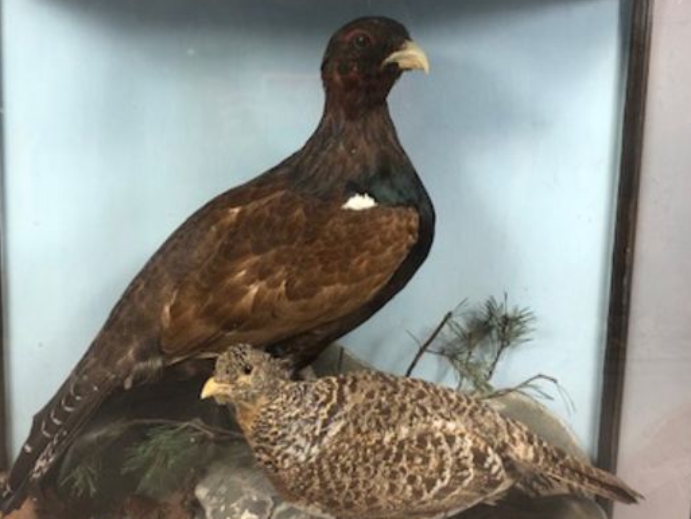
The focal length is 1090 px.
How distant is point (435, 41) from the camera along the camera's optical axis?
132 cm

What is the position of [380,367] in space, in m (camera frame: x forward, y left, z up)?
(1.42, -0.05, -0.14)

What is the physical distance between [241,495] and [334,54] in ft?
1.90

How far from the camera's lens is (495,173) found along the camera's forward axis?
1383mm

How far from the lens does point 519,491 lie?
1423mm

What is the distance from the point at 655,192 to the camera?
1.39 meters

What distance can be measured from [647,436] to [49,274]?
81cm

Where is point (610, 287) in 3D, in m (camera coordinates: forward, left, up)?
(1.42, -0.34, -0.04)

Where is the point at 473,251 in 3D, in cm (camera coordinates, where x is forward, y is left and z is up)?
(139, -16, 1)

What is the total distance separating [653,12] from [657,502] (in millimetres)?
629

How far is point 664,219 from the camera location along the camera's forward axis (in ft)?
4.55

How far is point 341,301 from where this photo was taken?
1.36m

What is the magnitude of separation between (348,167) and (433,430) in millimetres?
347

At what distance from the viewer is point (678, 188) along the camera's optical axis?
137 centimetres

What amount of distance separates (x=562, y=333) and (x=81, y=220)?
0.64 m

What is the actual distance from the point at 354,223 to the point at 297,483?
34 cm

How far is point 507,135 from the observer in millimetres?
1373

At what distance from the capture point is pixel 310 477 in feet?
4.44
